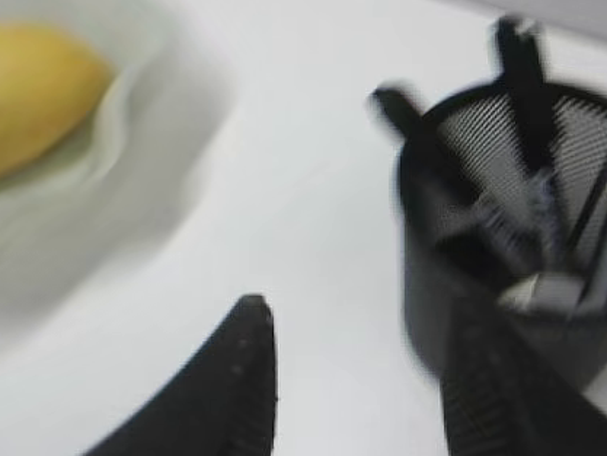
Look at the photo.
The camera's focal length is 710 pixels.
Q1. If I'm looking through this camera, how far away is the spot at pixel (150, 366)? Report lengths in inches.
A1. Roughly 10.2 inches.

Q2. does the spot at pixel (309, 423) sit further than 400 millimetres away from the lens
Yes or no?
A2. No.

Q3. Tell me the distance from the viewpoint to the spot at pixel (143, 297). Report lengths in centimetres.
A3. Roughly 27.1 centimetres.

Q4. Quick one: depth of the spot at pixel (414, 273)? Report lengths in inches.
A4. Roughly 7.7 inches.

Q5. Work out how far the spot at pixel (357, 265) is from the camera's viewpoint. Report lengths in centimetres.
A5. Roughly 26.8 centimetres.

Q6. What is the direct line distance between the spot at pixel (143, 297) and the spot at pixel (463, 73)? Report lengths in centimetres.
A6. Roughly 16.9 centimetres.

